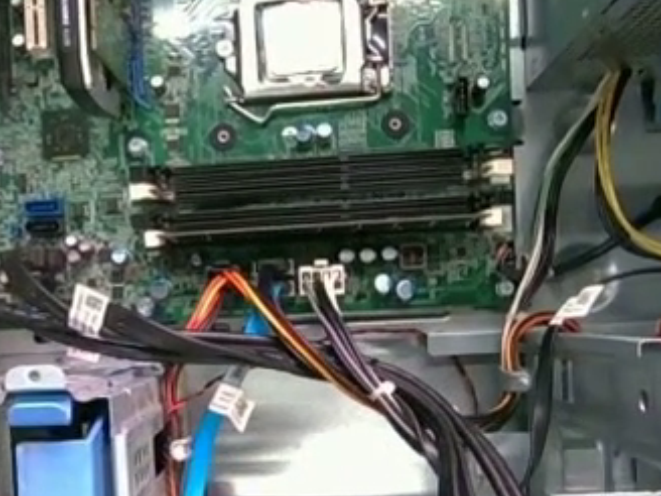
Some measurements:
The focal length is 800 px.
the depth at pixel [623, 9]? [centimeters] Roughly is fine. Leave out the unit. 28
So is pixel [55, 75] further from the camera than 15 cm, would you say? yes
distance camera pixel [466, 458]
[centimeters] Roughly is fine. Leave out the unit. 28
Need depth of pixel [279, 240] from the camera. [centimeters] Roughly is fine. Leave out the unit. 35
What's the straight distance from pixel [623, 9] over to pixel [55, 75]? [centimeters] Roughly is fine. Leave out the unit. 23
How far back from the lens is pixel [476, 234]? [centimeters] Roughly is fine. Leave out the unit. 36
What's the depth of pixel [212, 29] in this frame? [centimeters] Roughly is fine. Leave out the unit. 36
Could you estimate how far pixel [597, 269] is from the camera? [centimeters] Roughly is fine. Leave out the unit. 37
